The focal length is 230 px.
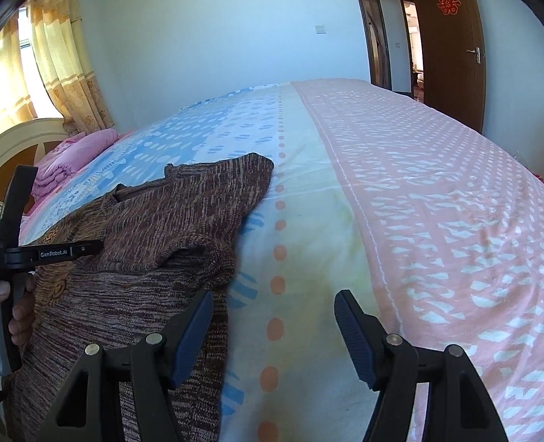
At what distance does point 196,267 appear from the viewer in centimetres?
16.4

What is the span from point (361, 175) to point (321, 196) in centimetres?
6.0

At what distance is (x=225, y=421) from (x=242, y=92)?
1.30m

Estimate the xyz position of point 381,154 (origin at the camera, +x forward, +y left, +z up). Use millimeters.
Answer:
(264, -141, 89)

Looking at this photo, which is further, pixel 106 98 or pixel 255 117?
pixel 106 98

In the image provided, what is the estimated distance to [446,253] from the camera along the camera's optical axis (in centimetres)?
13.1

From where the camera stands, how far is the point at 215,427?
0.08 m

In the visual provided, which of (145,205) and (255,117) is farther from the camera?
(255,117)

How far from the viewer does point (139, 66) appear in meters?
1.58

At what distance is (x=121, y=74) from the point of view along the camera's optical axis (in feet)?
5.16

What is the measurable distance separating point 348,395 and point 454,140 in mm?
408

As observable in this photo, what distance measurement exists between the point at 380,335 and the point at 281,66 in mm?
2224

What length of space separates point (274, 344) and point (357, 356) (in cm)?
5.8

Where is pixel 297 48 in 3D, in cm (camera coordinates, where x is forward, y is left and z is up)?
(164.3, -23.1, 158.9)

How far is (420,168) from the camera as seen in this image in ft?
0.73

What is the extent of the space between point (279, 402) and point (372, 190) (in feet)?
0.65

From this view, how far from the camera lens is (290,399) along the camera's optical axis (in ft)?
0.29

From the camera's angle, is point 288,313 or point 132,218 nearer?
point 288,313

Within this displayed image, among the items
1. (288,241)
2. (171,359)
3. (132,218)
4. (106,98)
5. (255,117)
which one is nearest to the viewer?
(171,359)

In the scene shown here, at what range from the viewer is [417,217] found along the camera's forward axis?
0.17m

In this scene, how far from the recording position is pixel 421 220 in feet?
0.53

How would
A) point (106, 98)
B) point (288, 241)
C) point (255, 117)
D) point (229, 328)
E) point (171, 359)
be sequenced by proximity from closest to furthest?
1. point (171, 359)
2. point (229, 328)
3. point (288, 241)
4. point (255, 117)
5. point (106, 98)

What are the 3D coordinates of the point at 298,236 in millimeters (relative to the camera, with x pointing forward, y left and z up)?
(182, -21, -13)
